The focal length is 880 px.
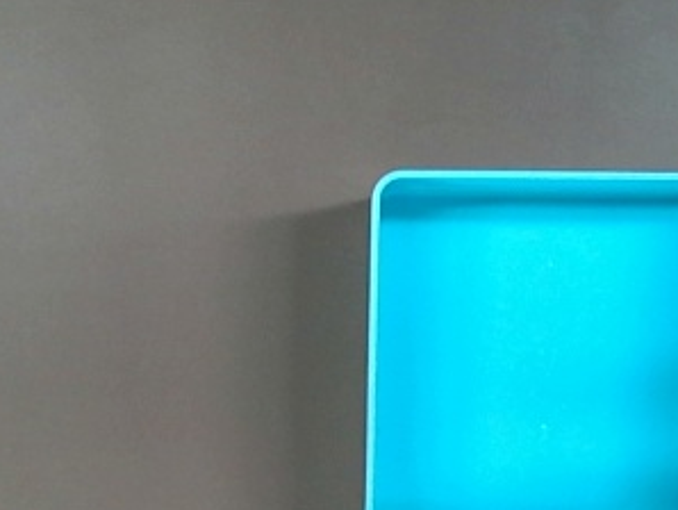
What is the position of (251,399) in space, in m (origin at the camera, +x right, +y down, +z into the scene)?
(-0.057, 0.094, 0.559)

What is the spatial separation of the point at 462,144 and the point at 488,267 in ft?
0.253

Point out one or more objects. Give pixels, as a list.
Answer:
- turquoise bin [599, 187]

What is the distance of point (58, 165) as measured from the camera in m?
0.547

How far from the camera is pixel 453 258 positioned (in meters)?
0.558

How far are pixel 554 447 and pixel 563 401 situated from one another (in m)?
0.030

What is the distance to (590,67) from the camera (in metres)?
0.559

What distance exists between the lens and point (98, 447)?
21.90 inches

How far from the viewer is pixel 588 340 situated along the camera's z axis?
0.564 meters

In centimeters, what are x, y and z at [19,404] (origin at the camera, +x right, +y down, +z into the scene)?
(-20.8, 9.7, 55.3)

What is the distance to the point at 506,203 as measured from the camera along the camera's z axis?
55.7 cm

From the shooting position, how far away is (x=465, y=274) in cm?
55.9

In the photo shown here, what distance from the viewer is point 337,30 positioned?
55.1 centimetres

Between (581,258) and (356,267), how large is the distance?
0.140 m

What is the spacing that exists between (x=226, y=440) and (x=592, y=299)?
0.248 meters
